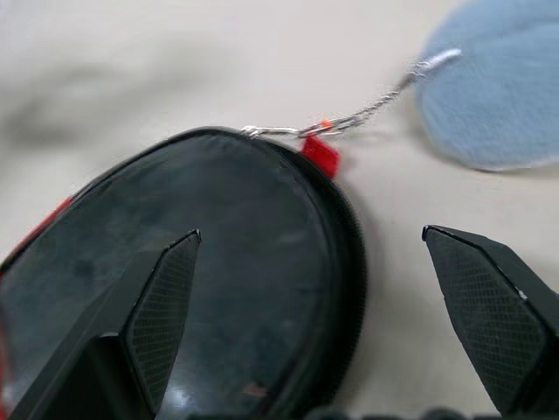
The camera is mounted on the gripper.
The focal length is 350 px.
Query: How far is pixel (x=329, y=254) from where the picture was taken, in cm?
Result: About 14.0 cm
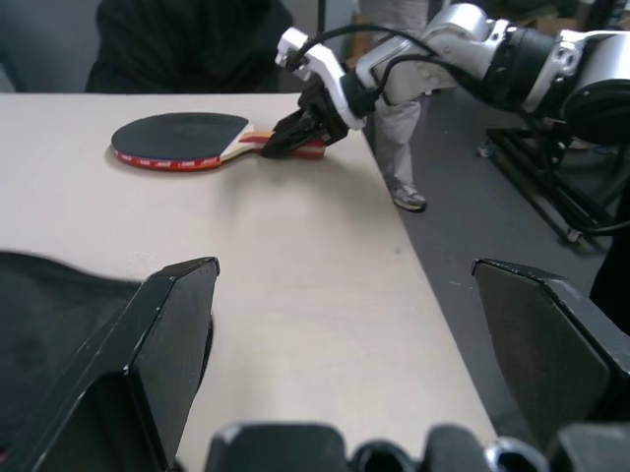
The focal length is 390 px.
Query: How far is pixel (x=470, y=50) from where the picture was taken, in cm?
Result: About 31.8 cm
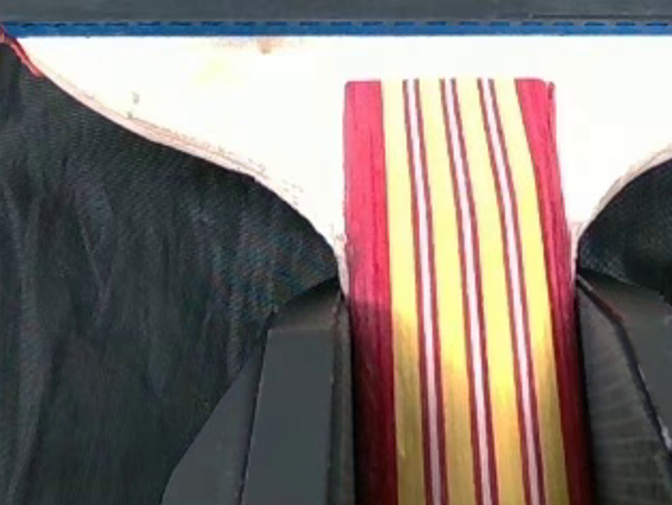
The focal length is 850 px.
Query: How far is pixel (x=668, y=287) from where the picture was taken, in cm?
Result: About 10.8 cm
